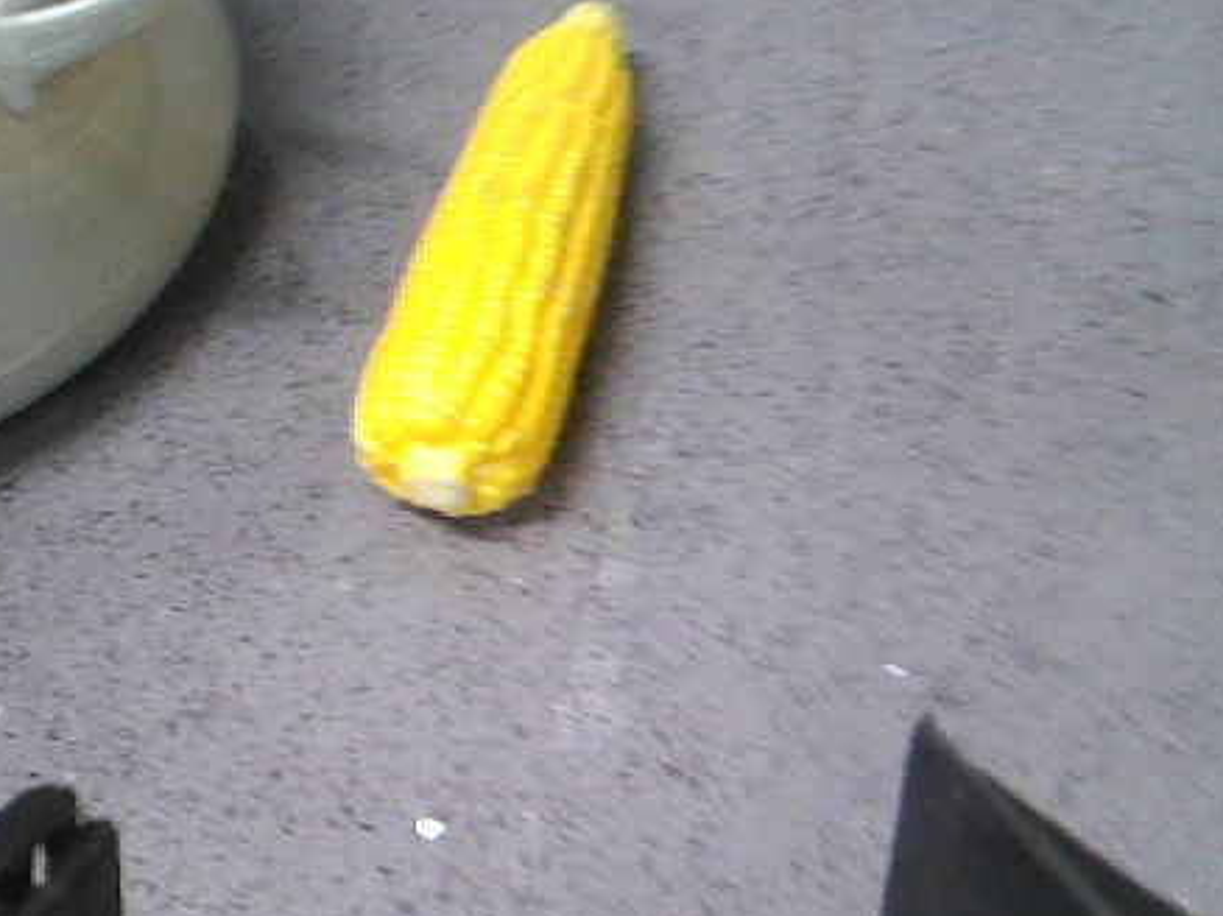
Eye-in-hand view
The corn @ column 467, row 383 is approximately 4.6 cm in width.
